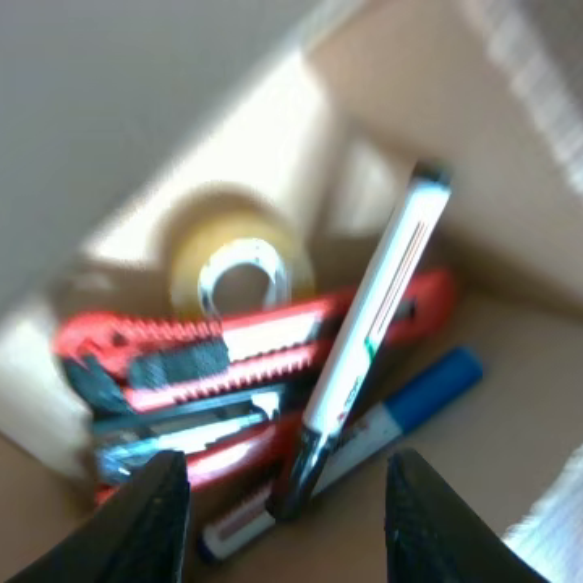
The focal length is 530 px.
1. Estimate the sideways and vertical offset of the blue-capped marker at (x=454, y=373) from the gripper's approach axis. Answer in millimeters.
Move 68 mm right and 44 mm down.
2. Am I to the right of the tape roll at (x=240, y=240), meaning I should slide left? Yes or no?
Yes.
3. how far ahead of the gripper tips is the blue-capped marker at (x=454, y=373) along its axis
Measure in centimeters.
Roughly 9.6 cm ahead of the tips.
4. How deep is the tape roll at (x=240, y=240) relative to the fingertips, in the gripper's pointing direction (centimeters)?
That'd be 11.5 cm.
